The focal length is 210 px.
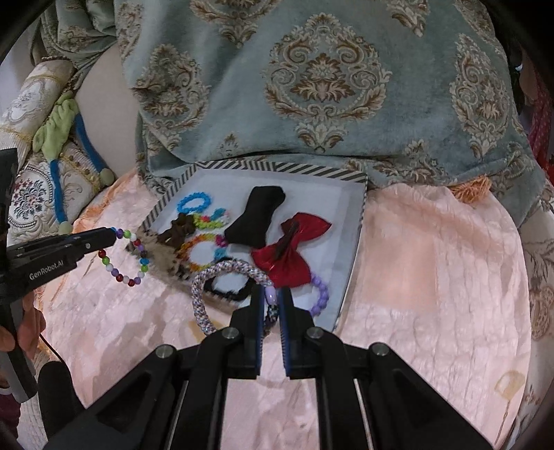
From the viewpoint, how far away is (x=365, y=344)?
173 mm

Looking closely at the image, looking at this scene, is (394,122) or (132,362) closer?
(132,362)

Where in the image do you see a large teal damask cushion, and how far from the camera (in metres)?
[329,86], 0.265 metres

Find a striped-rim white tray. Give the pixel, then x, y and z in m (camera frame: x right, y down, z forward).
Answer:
[350,239], at (0.102, 0.003, 0.250)

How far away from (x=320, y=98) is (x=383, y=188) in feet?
0.574

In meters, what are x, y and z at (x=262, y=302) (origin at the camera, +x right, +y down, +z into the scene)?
(-0.002, 0.034, 0.105)

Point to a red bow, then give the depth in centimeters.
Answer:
(292, 248), 24.6 centimeters

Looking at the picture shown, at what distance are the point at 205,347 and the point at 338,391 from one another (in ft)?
0.162

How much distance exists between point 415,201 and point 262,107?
0.936 feet

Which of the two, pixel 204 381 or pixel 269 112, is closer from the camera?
pixel 204 381

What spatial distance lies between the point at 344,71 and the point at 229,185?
28.6 centimetres

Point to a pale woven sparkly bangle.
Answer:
(208, 284)

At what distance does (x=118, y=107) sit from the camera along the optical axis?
0.452m

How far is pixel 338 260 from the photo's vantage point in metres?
0.240

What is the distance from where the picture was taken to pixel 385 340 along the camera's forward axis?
16.9 centimetres

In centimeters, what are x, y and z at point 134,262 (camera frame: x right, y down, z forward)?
(-23.3, 4.5, 31.7)

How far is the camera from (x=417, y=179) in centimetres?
25.1

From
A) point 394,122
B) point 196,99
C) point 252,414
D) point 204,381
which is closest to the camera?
point 204,381

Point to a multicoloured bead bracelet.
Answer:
(139, 258)

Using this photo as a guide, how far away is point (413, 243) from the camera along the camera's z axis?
0.229m

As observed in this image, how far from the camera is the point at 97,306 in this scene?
25.6 cm

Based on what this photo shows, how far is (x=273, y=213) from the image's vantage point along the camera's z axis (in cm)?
29.6
